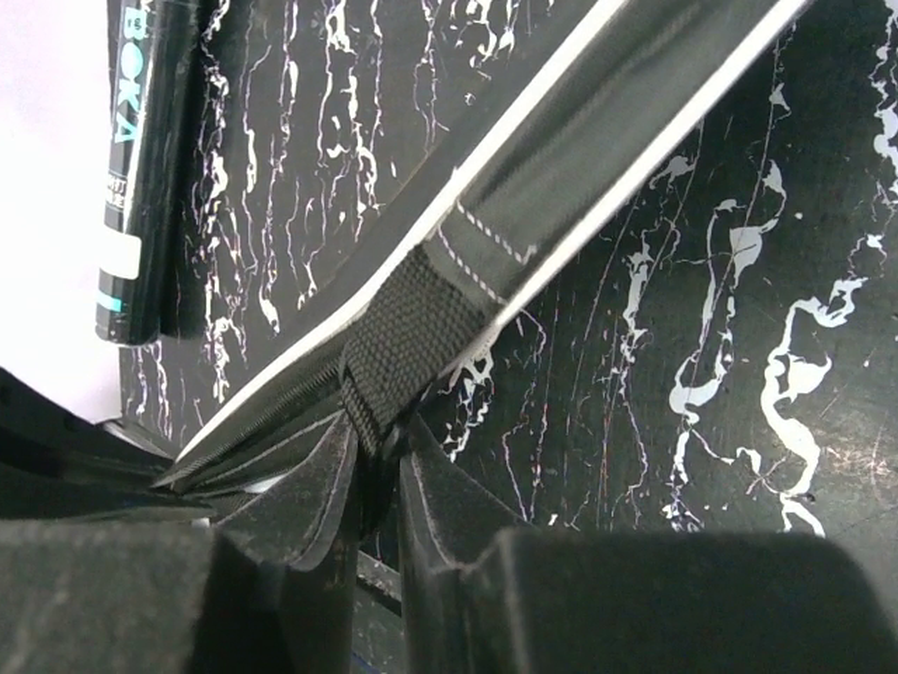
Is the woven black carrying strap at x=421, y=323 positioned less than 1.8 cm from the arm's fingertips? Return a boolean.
False

